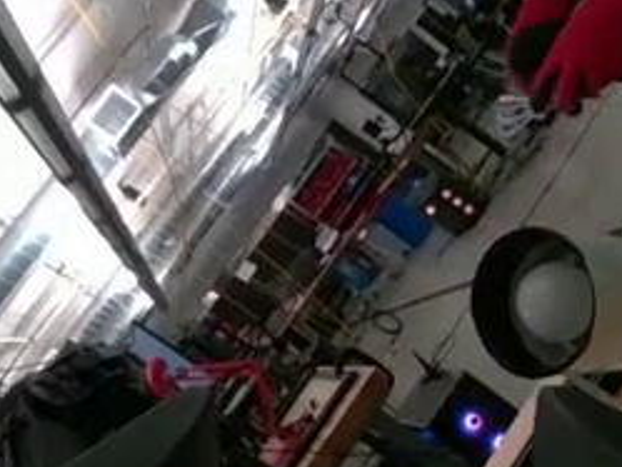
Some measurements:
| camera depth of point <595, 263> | 0.59 m |
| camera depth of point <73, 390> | 0.50 m |
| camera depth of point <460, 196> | 5.19 m |
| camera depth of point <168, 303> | 5.18 m |
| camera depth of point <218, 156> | 5.18 m |
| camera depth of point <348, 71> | 5.19 m |
